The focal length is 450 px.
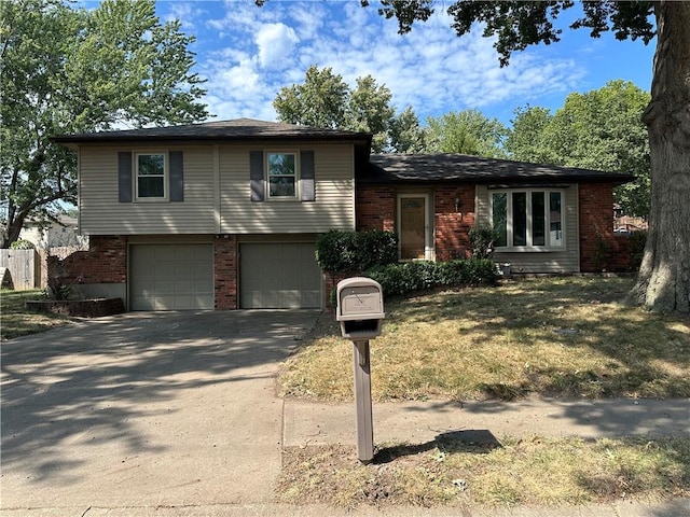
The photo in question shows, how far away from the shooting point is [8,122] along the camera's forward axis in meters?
20.0

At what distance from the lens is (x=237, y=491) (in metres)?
3.10

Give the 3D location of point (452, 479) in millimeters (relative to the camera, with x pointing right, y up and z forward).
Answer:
(741, -1531, 3141)

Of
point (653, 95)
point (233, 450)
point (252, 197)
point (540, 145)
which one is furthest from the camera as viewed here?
point (540, 145)

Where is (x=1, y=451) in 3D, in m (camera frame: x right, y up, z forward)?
(-2.88, -1.63, 3.82)

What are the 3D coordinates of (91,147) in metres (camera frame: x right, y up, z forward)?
(-7.23, 3.18, 12.95)

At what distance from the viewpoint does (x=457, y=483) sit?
10.1ft

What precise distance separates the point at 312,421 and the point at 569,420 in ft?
7.78

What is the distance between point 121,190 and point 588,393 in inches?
495

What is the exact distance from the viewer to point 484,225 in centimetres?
1341

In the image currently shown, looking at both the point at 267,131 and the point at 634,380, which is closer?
the point at 634,380

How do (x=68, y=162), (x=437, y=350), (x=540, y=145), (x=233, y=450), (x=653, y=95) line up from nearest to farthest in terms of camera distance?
(x=233, y=450) → (x=437, y=350) → (x=653, y=95) → (x=68, y=162) → (x=540, y=145)

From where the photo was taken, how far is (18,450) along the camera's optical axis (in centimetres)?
384

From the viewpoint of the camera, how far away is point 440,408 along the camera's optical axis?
4.53 m

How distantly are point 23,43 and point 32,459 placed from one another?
2329 centimetres

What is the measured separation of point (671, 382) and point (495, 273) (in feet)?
21.1

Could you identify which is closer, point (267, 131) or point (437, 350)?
point (437, 350)

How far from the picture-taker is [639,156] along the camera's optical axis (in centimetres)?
2233

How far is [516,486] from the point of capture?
9.96 feet

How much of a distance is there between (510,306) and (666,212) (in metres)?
2.86

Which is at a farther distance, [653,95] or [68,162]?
[68,162]

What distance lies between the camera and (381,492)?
3016 mm

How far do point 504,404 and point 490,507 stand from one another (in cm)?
193
